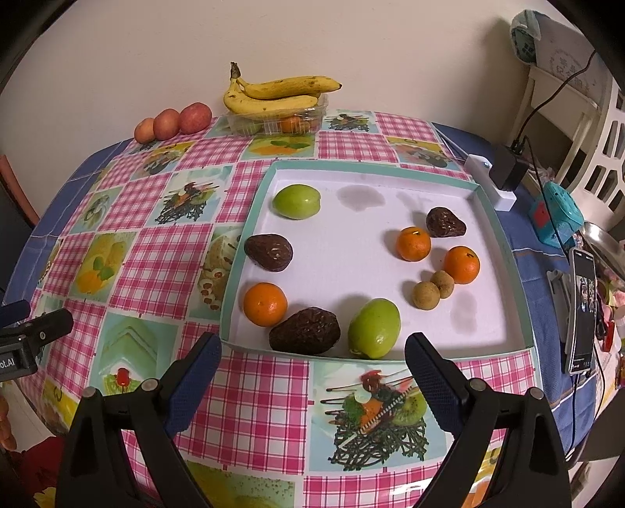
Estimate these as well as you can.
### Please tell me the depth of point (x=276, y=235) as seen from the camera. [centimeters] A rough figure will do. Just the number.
22

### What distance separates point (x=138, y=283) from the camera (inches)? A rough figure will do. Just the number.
9

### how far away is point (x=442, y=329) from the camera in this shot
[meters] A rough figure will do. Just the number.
0.19

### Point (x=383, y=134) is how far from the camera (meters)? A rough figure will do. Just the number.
0.39

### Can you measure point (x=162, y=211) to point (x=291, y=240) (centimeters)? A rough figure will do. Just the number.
21

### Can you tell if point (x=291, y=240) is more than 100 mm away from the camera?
yes

